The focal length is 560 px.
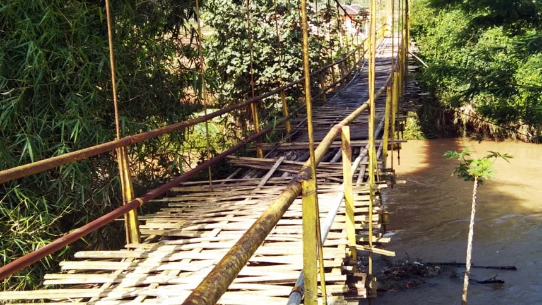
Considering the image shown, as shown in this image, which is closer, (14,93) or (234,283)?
(234,283)

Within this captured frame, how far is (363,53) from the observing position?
41.1 ft

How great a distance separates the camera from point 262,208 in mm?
2881

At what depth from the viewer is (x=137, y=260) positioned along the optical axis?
2376 mm

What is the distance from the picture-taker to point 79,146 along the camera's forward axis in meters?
3.06

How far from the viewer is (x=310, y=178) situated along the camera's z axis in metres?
1.15

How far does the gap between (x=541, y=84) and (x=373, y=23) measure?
22.9ft

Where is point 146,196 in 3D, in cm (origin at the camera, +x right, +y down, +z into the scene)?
(-57, 20, 259)

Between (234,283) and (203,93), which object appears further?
(203,93)

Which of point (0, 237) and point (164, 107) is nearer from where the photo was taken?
point (0, 237)

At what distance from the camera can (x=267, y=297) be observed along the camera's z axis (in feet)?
6.19

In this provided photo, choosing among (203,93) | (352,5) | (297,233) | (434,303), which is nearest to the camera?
(297,233)

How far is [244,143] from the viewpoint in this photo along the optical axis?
3.86 metres

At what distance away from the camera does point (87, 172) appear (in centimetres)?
310

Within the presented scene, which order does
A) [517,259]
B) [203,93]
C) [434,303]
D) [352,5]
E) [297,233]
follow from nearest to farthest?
1. [297,233]
2. [203,93]
3. [434,303]
4. [517,259]
5. [352,5]

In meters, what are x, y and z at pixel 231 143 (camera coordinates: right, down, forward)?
(-0.43, -0.10, 6.23)

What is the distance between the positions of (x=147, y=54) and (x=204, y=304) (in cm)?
308

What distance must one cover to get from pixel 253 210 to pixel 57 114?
1.11 m

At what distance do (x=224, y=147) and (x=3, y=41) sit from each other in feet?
9.69

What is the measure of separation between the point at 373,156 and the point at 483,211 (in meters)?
6.29

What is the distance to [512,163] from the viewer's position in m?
10.9

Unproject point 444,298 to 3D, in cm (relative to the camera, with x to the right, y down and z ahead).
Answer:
(171, 144, 547)

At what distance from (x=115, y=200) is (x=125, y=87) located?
0.68 metres
